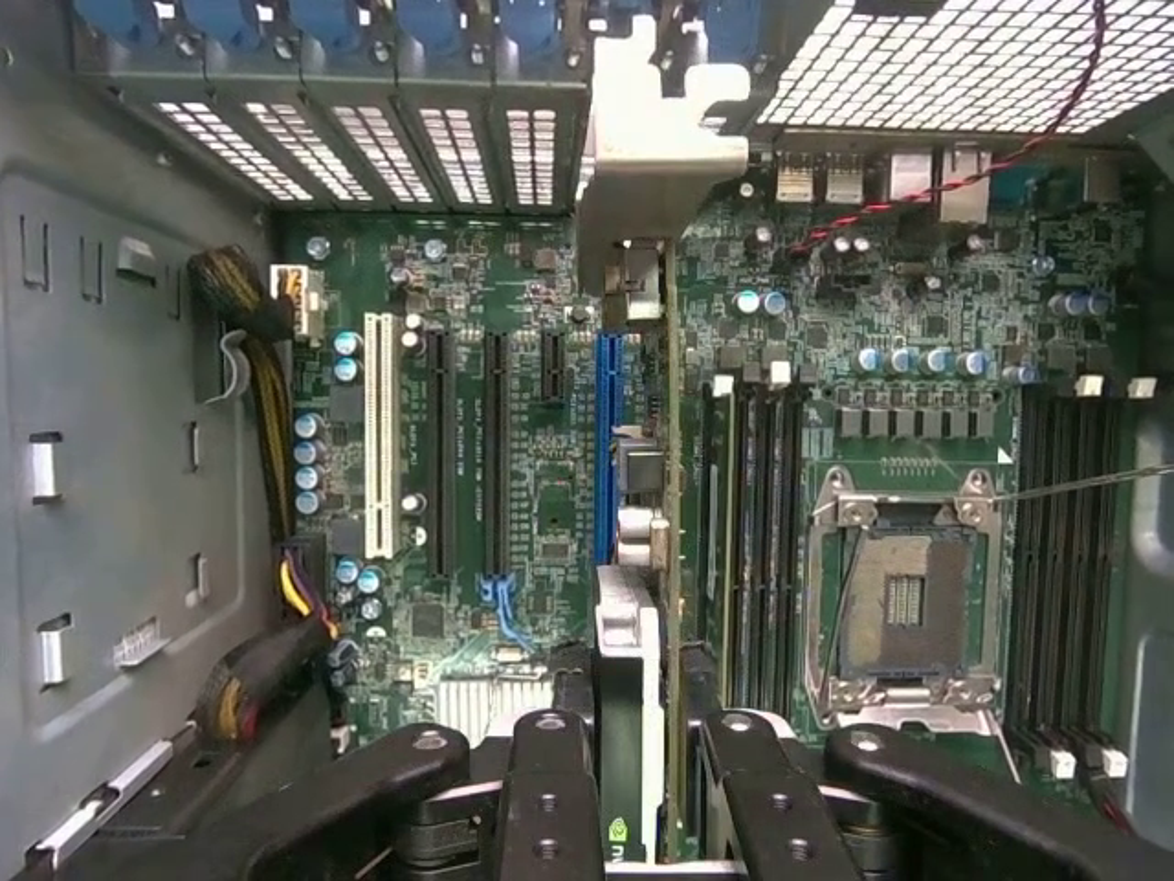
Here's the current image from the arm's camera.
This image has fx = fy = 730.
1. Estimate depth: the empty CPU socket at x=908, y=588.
27.9 cm
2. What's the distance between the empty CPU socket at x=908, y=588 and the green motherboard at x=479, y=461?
17.2 cm
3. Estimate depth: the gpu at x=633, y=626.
13.5 cm
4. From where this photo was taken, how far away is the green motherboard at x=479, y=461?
26.8 cm
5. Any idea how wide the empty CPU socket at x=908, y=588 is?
7.4 cm
